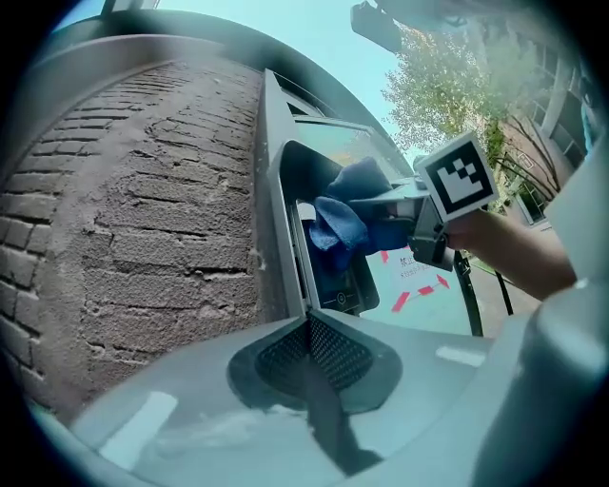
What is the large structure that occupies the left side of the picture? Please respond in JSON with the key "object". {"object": "brick wall"}
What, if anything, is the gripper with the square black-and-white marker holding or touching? It is holding a blue cloth.
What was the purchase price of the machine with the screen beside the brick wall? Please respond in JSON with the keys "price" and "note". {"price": null, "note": "The price cannot be determined from the photo."}
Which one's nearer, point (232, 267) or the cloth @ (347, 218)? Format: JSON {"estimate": "cloth @ (347, 218)"}
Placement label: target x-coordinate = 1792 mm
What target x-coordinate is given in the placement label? 1792 mm
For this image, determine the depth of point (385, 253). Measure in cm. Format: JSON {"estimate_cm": 52.2}
